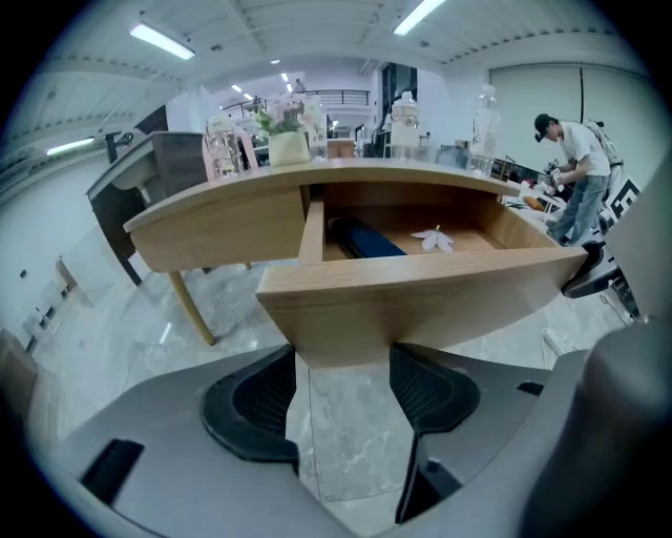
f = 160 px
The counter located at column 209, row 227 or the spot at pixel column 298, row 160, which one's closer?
The counter located at column 209, row 227.

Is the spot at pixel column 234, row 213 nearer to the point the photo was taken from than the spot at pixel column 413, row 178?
No.

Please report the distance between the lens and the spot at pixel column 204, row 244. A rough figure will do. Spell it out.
Two hundred sixteen millimetres.

